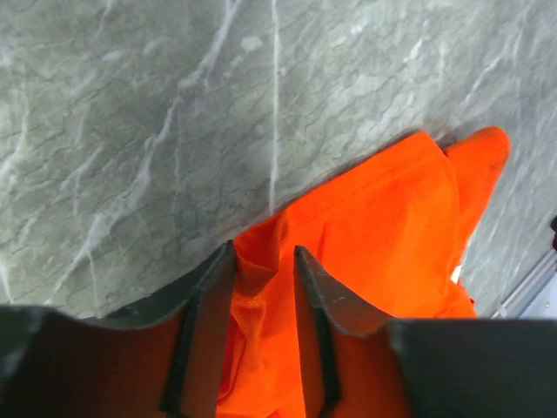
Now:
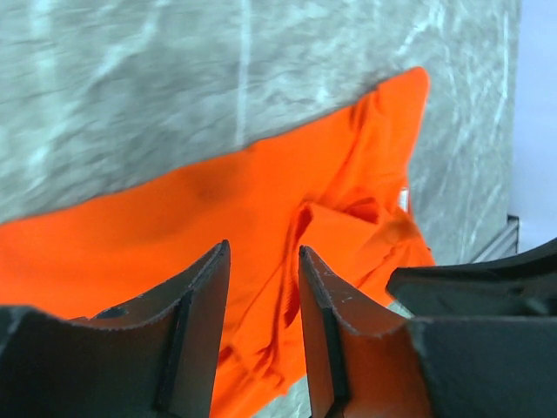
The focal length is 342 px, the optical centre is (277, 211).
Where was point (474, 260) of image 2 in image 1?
[512, 294]
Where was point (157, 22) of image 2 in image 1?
[158, 163]
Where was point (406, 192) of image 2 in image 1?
[460, 266]
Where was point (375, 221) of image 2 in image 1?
hidden
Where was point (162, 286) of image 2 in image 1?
on the gripper
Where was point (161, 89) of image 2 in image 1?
[169, 244]
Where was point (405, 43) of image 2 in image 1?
[471, 91]
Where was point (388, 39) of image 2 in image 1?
[453, 92]
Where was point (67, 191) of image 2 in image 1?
hidden
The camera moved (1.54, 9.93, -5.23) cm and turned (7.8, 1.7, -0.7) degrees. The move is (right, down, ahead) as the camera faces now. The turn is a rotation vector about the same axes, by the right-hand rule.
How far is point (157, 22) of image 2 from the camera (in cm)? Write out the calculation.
Match in image 1: (158, 163)
Lens distortion: small
With the camera's turn undone = (158, 163) rotated by (-7.8, -1.7, 0.7) degrees = (148, 208)
Disparity in y = 208 - 22 = 186 px
Pixels from centre = 208 - 211 = -3 px
Depth = (focal length * move down - pixels from centre * move ahead) / disparity = (342 * 9.93 - (-3) * (-5.23)) / 186 = (3396.06 - 15.69) / 186 = 3380.37 / 186 = 18.2 cm
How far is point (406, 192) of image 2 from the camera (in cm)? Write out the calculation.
Match in image 1: (460, 266)
Lens distortion: small
With the camera's turn undone = (460, 266) rotated by (-7.8, -1.7, 0.7) degrees = (452, 316)
Disparity in y = 316 - 192 = 124 px
Pixels from centre = 316 - 211 = 105 px
Depth = (focal length * move down - pixels from centre * move ahead) / disparity = (342 * 9.93 - 105 * (-5.23)) / 124 = (3396.06 - (-549.15)) / 124 = 3945.21 / 124 = 31.8 cm
